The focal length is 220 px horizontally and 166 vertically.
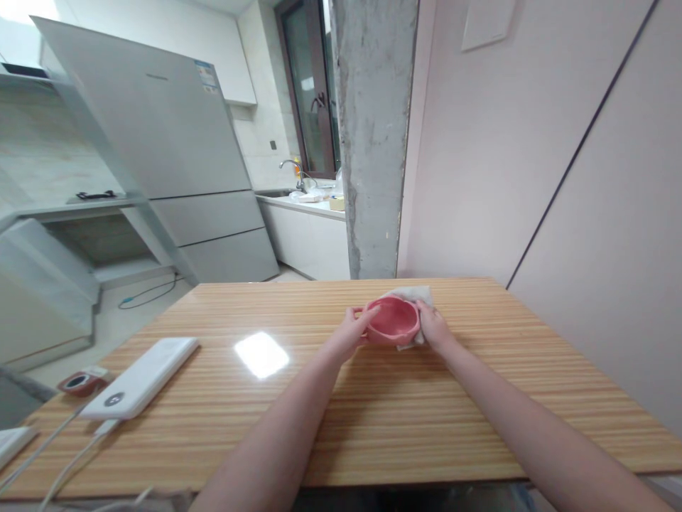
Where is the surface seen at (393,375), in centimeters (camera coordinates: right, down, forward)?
(8.7, 25.8, 35.6)

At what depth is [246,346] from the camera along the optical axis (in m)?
0.506

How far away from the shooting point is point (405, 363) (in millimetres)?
377

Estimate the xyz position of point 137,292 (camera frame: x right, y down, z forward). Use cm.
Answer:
(-168.8, 39.8, 206.0)

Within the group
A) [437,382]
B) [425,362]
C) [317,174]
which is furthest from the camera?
[317,174]

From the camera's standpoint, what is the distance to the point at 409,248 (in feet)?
2.658

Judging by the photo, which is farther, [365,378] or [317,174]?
[317,174]

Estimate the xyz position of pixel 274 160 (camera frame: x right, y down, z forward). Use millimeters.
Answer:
(-625, -1215, 2176)

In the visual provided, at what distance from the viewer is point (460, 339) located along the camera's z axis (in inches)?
16.32

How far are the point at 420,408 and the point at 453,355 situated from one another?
0.347 ft

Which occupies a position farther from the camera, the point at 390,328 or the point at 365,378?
the point at 390,328

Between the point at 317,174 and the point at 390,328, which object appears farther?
the point at 317,174

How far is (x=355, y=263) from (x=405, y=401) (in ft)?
2.431

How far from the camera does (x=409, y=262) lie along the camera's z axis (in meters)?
0.839

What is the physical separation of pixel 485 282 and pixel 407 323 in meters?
0.317

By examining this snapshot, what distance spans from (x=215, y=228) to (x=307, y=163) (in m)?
1.175

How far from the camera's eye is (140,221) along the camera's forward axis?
1.717 meters

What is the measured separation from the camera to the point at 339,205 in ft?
3.676

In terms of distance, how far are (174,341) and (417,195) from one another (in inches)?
29.86

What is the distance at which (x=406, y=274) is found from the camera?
879mm

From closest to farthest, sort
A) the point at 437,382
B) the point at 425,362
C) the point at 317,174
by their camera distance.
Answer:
the point at 437,382 → the point at 425,362 → the point at 317,174

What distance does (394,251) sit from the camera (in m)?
0.788

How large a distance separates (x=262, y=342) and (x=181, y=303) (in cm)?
26.5
